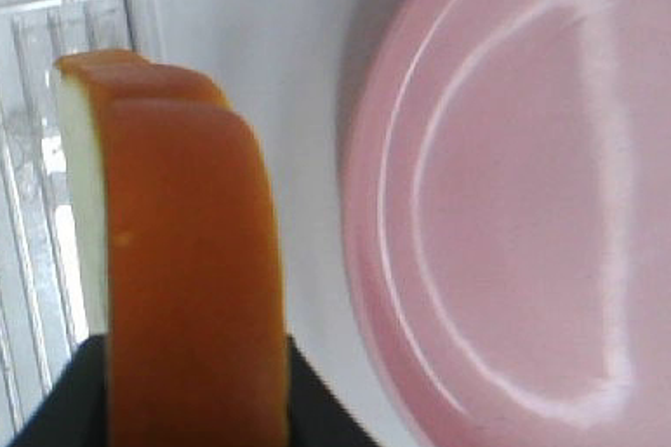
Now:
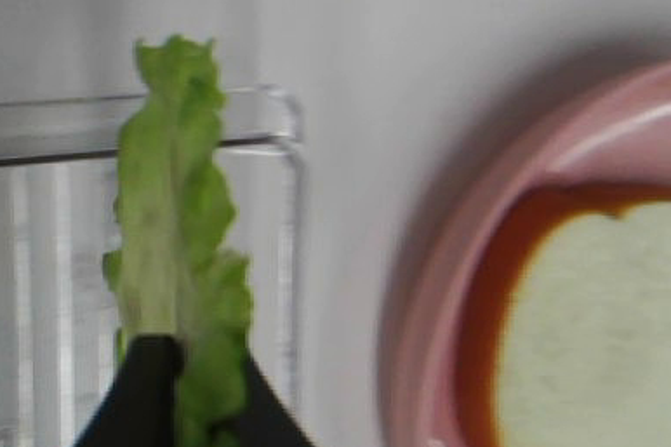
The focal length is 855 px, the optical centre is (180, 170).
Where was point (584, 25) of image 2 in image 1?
out of view
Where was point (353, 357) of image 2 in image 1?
[306, 202]
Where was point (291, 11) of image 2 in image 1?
out of view
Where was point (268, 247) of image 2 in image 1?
hidden
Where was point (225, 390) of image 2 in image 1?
on the gripper
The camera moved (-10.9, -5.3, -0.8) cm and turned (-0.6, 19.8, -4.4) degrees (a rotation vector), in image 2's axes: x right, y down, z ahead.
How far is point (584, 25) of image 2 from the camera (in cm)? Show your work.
Match in image 1: out of view, so can't triangulate
Depth by eye ≈ 28.0 cm
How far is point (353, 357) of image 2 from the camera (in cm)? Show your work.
Match in image 1: (306, 202)
Lens distortion: small
Without the rotation = (306, 202) rotated by (0.6, -19.8, 4.4) degrees = (5, 191)
Disparity in x = 5 - 353 = -348 px
Pixels from centre = 5 - 180 = -175 px
Depth = (focal length × move right - pixels from centre × move ahead) / disparity = (855 × (-10.9) - (-175) × (-0.8)) / (-348) = (-9319.5 - 140) / (-348) = -9459.5 / (-348) = 27.2 cm
